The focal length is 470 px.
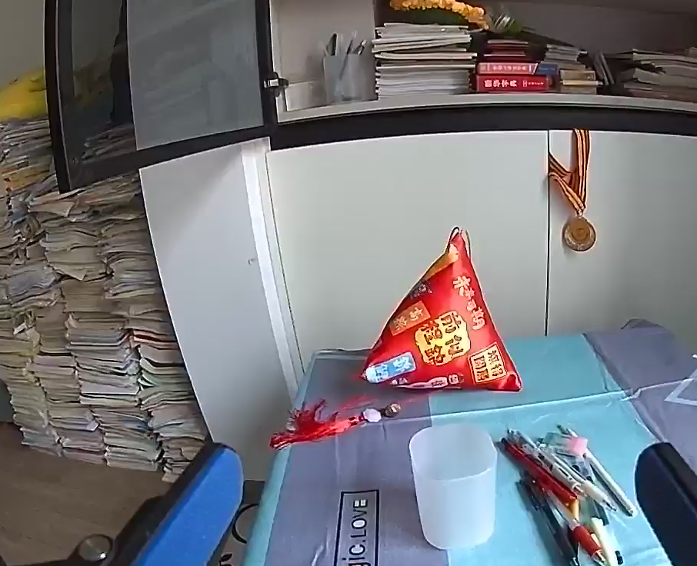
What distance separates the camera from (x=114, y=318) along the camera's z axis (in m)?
1.109

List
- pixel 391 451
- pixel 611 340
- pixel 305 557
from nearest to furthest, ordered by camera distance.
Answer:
pixel 305 557, pixel 391 451, pixel 611 340

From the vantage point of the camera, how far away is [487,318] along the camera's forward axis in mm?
570

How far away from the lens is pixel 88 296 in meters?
1.105

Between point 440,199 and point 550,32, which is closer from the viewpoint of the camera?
point 440,199

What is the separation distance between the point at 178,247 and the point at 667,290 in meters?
1.009

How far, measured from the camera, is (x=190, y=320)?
0.954 meters

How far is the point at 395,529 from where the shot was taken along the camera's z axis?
0.395 metres

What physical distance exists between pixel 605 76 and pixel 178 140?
0.872 meters

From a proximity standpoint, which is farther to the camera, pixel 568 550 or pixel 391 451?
pixel 391 451

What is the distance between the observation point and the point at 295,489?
0.463 metres

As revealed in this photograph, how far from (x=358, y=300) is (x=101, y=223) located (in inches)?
25.36

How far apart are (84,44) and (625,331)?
2.779 feet

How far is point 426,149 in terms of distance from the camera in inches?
32.21

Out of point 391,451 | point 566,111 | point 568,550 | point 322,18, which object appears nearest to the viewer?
point 568,550

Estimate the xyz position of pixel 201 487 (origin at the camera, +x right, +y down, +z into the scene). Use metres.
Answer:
(-0.034, 0.043, 0.092)

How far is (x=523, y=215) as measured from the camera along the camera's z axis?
83.0cm

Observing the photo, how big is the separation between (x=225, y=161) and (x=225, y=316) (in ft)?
1.003

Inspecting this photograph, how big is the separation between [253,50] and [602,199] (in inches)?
28.40

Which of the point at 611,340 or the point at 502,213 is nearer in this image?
the point at 611,340

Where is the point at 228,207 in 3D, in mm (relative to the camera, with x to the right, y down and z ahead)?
(-226, -140, 850)

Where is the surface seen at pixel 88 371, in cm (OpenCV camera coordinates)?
(-75.9, 23.2, 119.3)

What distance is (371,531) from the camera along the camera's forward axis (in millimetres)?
397
